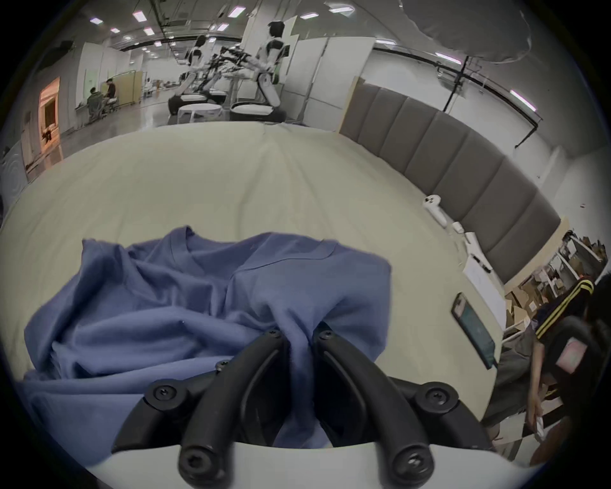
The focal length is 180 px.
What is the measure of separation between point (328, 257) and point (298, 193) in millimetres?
195

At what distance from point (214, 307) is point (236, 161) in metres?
0.337

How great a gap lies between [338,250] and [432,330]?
19.0 centimetres

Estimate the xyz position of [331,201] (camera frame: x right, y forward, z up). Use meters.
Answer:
(0.047, 0.329, 0.081)

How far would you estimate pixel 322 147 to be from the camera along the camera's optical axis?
0.593m

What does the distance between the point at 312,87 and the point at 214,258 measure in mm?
3411

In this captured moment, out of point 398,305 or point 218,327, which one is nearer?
point 218,327

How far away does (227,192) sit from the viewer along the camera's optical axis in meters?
0.267

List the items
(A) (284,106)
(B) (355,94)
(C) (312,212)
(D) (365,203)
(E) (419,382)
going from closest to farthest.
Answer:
(E) (419,382) < (C) (312,212) < (D) (365,203) < (B) (355,94) < (A) (284,106)

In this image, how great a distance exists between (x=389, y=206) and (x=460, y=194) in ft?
1.281

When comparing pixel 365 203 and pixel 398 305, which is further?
pixel 365 203

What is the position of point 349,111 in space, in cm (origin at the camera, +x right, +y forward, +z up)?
(24.1, 80.2, 74.2)

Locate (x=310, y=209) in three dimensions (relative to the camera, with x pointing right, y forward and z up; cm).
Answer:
(0.8, 29.6, 6.1)

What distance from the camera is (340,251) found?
168 mm

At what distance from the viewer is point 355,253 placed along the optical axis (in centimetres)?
16.5

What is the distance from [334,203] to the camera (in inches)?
12.97

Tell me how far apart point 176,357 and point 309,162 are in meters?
0.477

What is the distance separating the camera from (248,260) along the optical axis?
0.500 ft

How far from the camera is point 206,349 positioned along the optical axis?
0.100 m

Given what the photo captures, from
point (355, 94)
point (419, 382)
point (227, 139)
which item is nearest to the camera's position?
point (419, 382)

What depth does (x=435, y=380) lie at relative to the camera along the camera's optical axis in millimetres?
145

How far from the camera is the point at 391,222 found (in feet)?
1.162

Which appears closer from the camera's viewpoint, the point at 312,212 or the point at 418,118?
the point at 312,212
